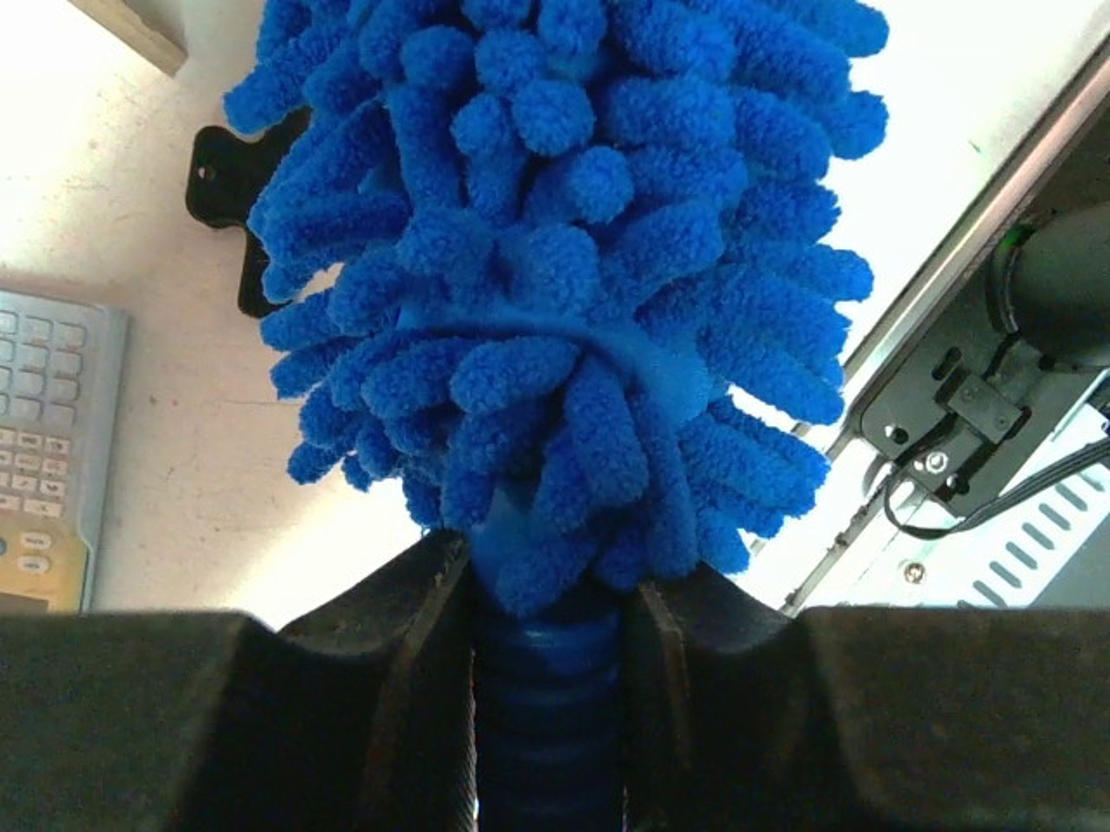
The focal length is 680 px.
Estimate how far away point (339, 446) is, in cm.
11.7
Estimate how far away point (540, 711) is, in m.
0.098
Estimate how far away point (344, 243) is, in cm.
10.1
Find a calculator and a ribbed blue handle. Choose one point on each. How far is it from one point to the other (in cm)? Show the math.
Calculator: pixel (59, 345), depth ≈ 26.4 cm
Ribbed blue handle: pixel (548, 668), depth ≈ 9.7 cm
Gap in the image plane ≈ 20.3 cm
Depth gap = 26.4 − 9.7 = 16.7 cm
Straight-line distance = √(gap in the image plane² + depth gap²) = √(20.3² + 16.7²) = 26.3 cm
